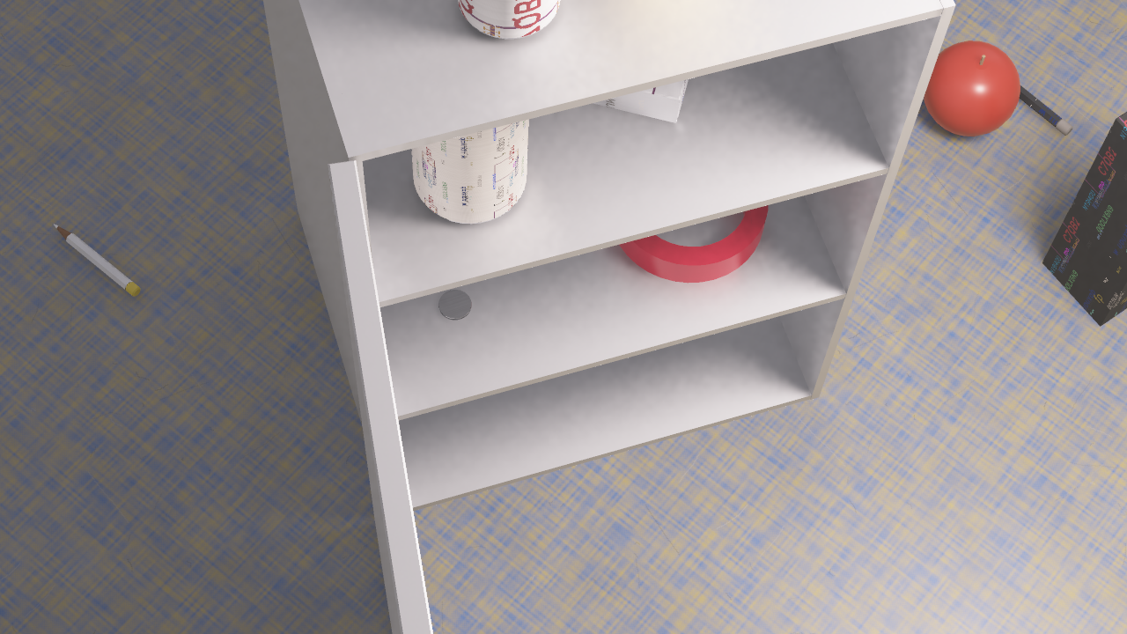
[request] Could you estimate how far the pencil at pixel (99, 261) is from the camera? (Unit: m) Tell me briefly.
[reply] 1.52 meters from the camera.
[request] How far off is point (778, 213) from whoever took this picture? (Unit: m) Tell me briefly.
[reply] It's roughly 1.37 meters from the lens.
[request] What's the distance from my viewpoint to the coin at pixel (454, 305)? (Unit: m) Tell me briefly.
[reply] It's about 1.33 meters away.
[request] In this photo, does point (385, 314) lie less than 3 meters from the point the shot was taken from?
[reply] Yep
[request] please estimate depth for point (782, 327)
(Unit: m) Tell me briefly.
[reply] Close to 1.52 meters.
[request] What distance is there between the coin at pixel (454, 305) and point (782, 327)? (Unit: m) Tell me briefly.
[reply] 0.30 meters or so.
[request] How do point (757, 196) and point (1117, 534) compare, which is closer to the camera? Tell me briefly.
[reply] Point (757, 196), it seems.
